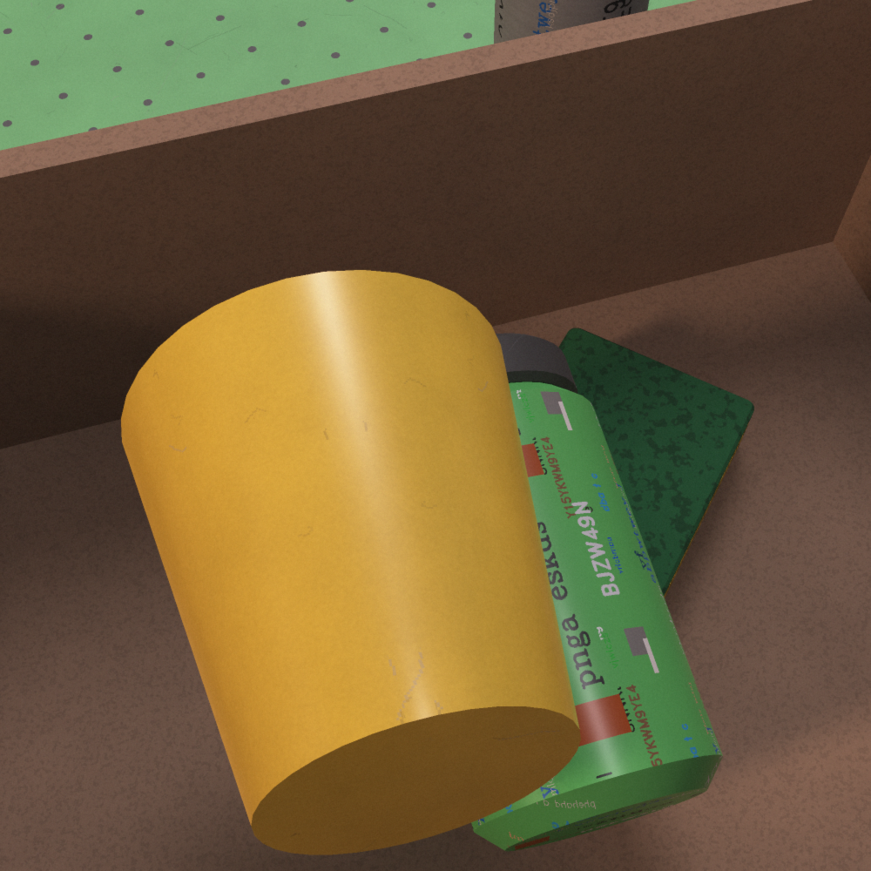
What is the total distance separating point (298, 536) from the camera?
0.191 meters

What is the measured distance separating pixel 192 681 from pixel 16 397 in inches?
4.25

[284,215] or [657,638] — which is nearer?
[657,638]

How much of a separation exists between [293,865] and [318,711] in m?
0.151

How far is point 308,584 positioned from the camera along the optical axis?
187mm

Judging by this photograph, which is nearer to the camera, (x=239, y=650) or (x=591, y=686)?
(x=239, y=650)

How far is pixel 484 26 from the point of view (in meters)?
0.486

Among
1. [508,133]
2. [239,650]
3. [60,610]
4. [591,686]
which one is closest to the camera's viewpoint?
[239,650]

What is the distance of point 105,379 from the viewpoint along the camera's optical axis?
36.3cm

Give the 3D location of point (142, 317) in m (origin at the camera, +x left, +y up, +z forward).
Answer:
(0.090, 0.036, 0.343)

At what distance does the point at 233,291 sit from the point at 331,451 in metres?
0.161

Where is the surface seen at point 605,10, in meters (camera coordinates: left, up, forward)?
(-0.055, 0.138, 0.362)

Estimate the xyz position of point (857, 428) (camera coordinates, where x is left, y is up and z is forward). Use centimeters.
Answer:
(-14.2, 0.2, 37.6)

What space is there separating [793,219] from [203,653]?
284mm

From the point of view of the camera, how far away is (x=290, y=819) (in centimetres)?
19.4

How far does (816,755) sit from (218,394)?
8.36 inches

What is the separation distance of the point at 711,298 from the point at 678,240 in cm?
2.9

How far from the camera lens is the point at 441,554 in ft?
0.624

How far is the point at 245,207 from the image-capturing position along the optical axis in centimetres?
31.6

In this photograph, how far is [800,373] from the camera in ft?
1.271

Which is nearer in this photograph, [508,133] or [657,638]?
[657,638]

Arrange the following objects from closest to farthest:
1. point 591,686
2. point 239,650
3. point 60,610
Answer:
point 239,650
point 591,686
point 60,610

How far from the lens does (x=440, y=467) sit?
20.0 centimetres
